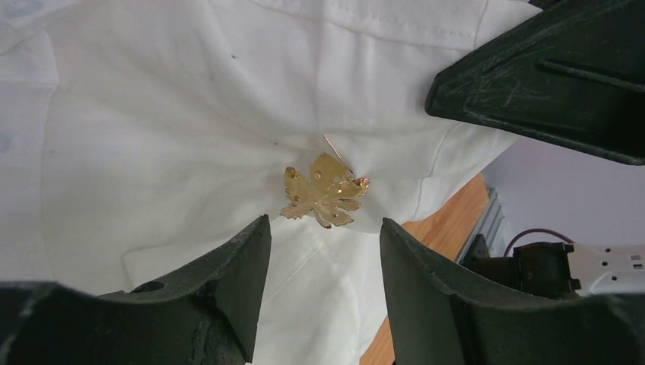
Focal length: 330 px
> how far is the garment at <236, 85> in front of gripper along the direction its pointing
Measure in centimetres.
3.7cm.
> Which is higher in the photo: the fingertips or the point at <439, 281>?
The fingertips.
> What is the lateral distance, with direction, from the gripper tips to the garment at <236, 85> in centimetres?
3.7cm left.
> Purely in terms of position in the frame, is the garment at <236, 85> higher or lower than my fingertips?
Higher.
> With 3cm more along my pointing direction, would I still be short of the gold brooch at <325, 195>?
No.
